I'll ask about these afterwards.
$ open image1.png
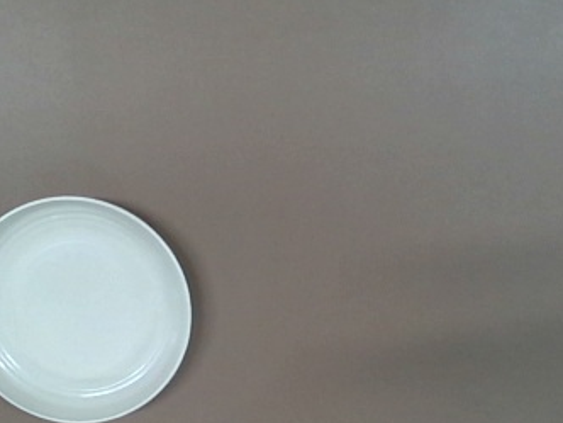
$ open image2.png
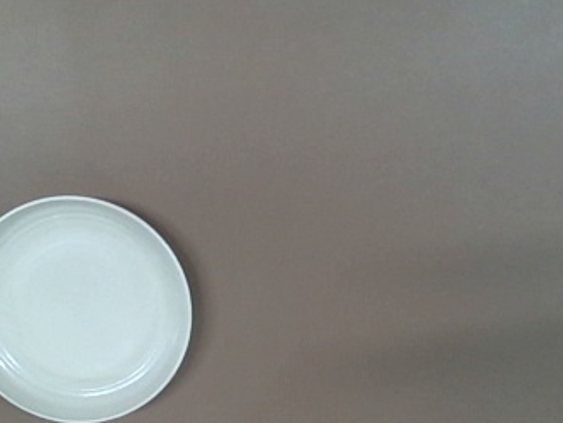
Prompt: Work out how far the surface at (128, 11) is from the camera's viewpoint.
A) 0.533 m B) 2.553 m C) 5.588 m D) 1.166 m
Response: A

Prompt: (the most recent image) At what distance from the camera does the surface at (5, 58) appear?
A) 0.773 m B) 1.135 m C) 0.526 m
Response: C

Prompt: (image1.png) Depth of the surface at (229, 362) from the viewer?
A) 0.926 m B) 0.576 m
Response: B

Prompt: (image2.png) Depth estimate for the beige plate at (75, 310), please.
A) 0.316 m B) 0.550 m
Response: B

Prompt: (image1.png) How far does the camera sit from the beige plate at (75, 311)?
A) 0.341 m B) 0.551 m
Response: B

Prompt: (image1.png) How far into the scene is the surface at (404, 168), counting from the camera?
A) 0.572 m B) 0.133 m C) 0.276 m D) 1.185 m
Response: A

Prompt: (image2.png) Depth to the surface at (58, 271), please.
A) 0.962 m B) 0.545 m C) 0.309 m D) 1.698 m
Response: B

